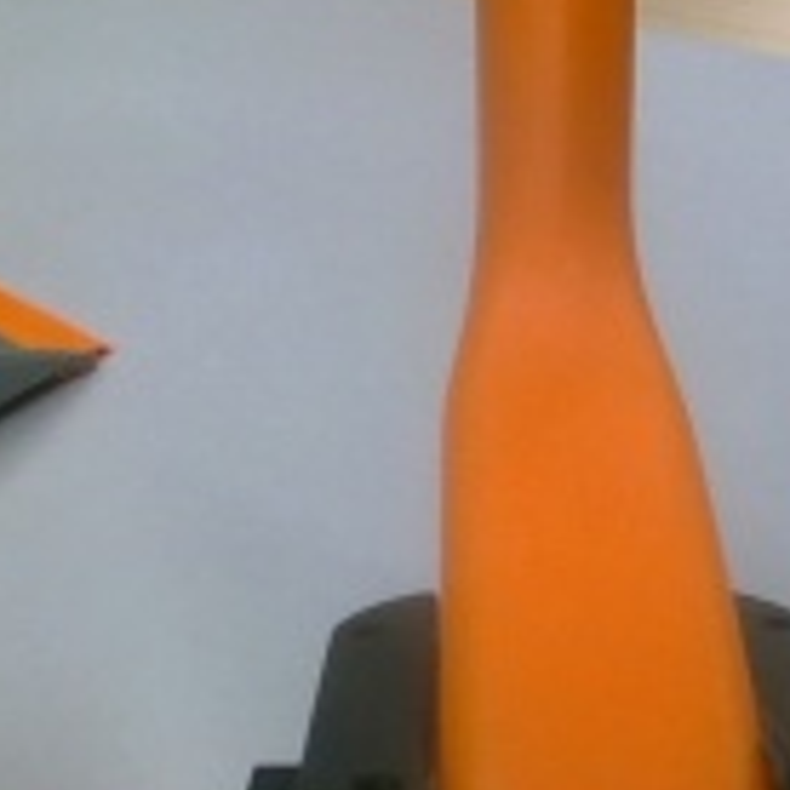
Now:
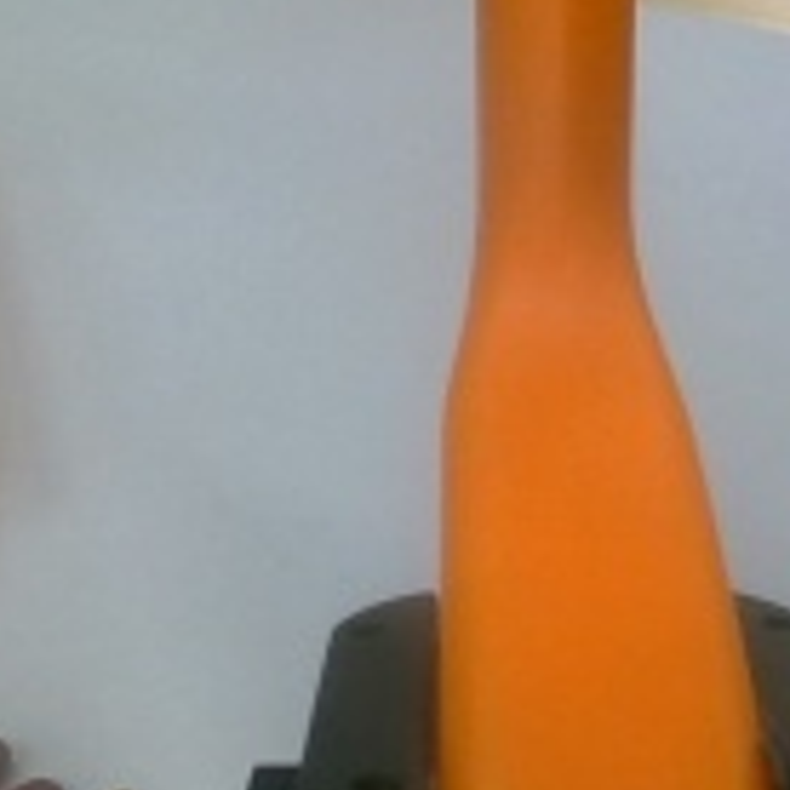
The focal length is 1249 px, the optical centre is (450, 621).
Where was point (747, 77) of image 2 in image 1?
[754, 106]
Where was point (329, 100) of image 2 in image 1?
[331, 136]
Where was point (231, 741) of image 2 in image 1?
out of view
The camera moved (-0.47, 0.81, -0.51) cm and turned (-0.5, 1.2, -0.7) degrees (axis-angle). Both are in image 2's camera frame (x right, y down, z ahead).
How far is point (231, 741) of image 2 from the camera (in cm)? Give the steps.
In image 1: out of view, so can't triangulate
Depth ≈ 19.6 cm
